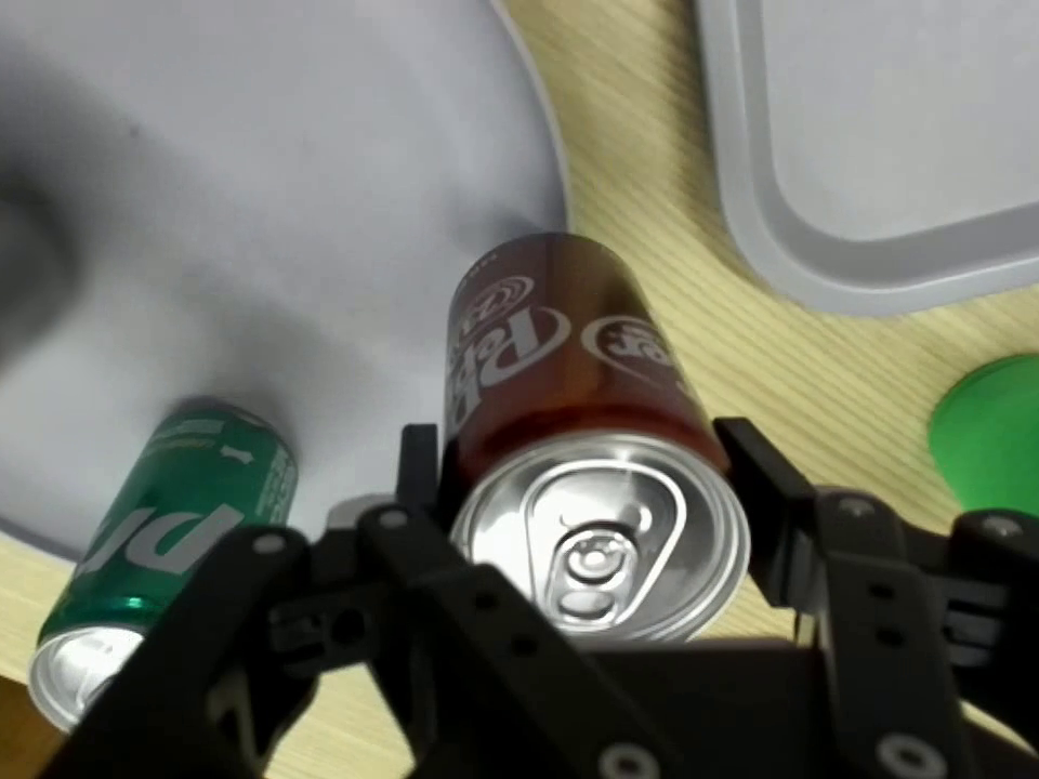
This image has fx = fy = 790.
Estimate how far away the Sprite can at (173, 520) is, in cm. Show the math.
Real size ≈ 10.7 cm
Edges: (34, 656), (271, 426)
Size in the image = √((271 - 34)² + (656 - 426)²) = 330 px
Distance = focal length · real size / size in the image = 790 · 10.7 / 330 = 25.6 cm
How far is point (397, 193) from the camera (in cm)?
24.9
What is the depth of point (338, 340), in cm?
27.5
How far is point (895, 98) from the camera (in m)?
0.234
